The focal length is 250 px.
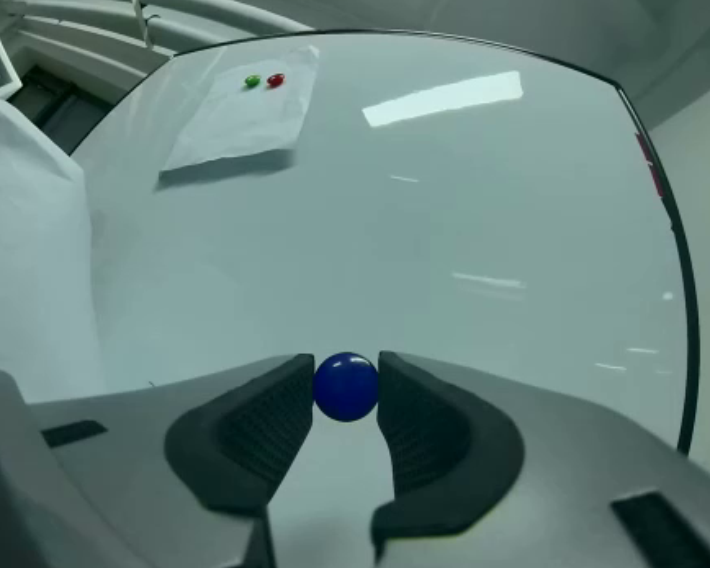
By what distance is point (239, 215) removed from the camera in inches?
8.52

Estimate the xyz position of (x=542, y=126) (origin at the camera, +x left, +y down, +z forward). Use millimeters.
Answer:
(-222, -171, 209)

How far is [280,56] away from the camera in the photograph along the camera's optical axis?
1.087 ft

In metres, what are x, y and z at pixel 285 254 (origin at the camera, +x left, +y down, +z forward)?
(0.057, -0.023, 0.196)

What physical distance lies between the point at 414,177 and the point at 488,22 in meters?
1.975

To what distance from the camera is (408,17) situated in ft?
3.688

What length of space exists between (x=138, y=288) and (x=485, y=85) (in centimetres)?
48.0

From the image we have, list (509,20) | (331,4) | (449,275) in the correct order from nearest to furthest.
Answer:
(449,275)
(509,20)
(331,4)

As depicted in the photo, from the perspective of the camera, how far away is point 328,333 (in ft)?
0.567

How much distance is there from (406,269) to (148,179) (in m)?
0.354

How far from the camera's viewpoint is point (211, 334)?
181 millimetres

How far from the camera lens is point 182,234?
218mm

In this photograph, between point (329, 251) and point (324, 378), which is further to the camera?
point (329, 251)

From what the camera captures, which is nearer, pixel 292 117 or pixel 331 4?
pixel 292 117

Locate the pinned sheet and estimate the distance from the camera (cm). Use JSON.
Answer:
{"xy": [238, 115], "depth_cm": 27.0}

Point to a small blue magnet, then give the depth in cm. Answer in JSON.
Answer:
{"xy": [347, 385], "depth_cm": 10.6}

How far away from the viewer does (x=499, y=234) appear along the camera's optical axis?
17.8cm

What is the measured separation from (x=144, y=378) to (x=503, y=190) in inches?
13.85

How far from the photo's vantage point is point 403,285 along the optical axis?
0.577 feet
